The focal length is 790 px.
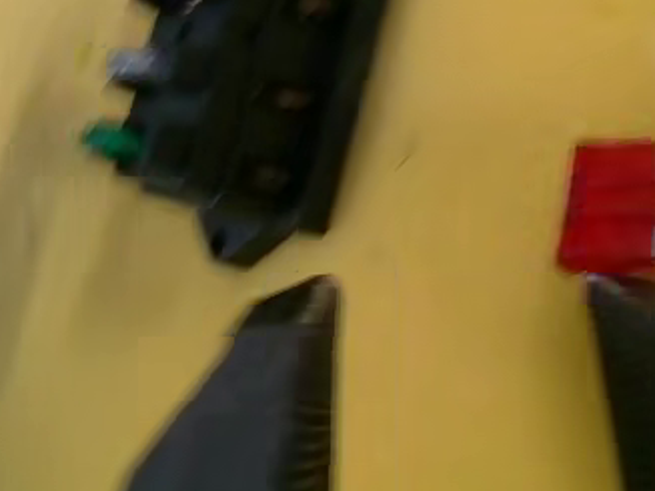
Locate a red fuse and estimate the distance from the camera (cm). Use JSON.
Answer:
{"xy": [619, 203], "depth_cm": 9.7}

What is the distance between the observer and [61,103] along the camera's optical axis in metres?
0.274

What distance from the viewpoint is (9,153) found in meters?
0.306

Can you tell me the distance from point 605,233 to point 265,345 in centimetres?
4.7

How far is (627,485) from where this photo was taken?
0.256 feet

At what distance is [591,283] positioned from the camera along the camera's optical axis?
3.76 inches

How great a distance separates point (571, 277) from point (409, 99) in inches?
1.98

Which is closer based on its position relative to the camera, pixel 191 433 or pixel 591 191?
pixel 191 433

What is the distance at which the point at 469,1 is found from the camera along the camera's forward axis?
13.1 cm

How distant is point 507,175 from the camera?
11.5cm

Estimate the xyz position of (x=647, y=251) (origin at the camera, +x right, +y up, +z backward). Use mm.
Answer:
(39, -1, -93)

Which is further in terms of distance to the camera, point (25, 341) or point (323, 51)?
point (25, 341)

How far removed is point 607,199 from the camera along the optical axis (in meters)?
0.098

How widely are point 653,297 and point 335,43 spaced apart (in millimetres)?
89

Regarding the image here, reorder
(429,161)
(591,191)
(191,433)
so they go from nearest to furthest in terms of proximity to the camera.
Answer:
1. (191,433)
2. (591,191)
3. (429,161)

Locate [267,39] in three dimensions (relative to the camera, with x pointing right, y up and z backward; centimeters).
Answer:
(-1.1, 3.8, -14.5)

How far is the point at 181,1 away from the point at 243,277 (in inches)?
2.21

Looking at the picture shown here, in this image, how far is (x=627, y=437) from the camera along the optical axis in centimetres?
7.9
